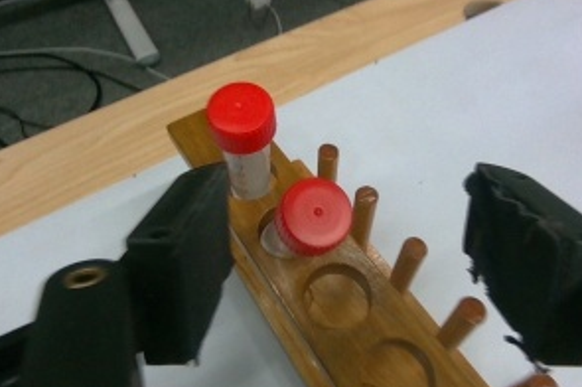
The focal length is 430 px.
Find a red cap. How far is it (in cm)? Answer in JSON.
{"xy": [241, 105], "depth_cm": 13.0}
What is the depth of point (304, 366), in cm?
14.5
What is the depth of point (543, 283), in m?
0.07
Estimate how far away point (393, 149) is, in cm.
28.9
